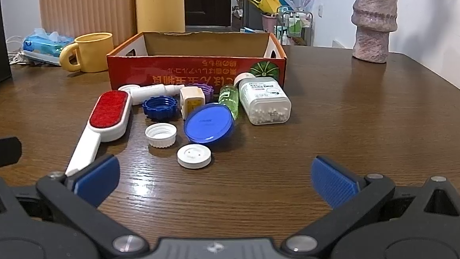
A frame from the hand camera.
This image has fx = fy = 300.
Prompt: In image coordinates, is the red box at [175, 58] located right or left of the yellow mug? Answer in JSON.
Response: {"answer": "right"}

Prompt: To reach where the small white cap at [192, 156] sits, must the yellow mug move closer to the camera or farther from the camera? Answer in JSON.
Response: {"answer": "closer"}

Prompt: The yellow mug is the destination. Which way should the green bottle be pushed: left or right? Answer in JSON.
Response: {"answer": "left"}

Prompt: From the camera's viewpoint, does the small white cap at [192, 156] sit closer or farther than the red box at [175, 58]? Answer in JSON.
Response: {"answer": "closer"}

